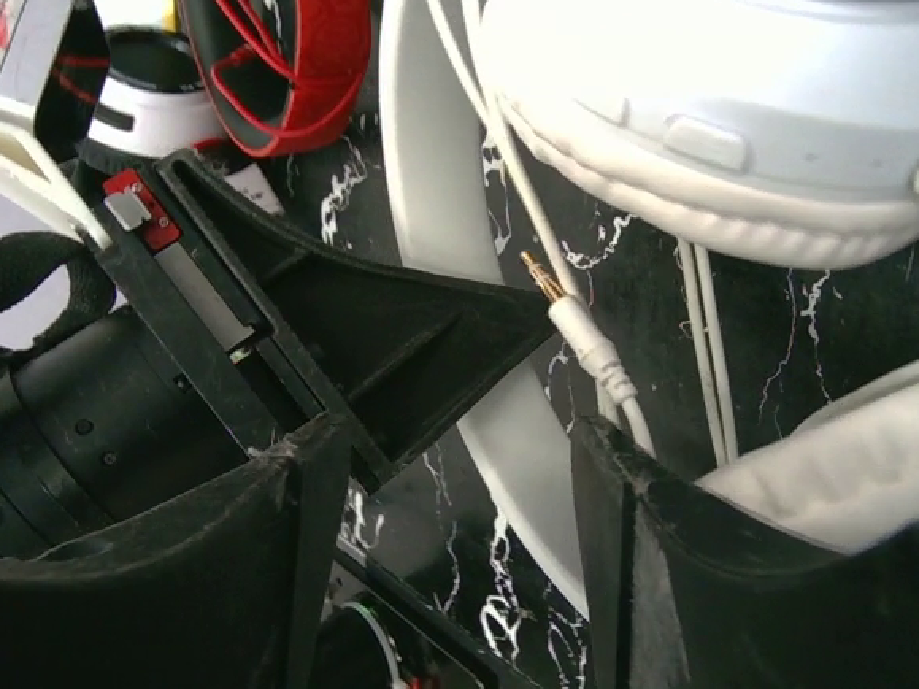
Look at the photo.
### For the red headphones at <297, 62>, what's the left/right correction for the gripper? Round it. Answer in a sentence.
The left-right offset of the red headphones at <297, 62> with respect to the end effector is 6 cm to the left.

### Suppose you drive the end effector forward by 38 cm. Would you still come up short of the red headphones at <297, 62>?
no

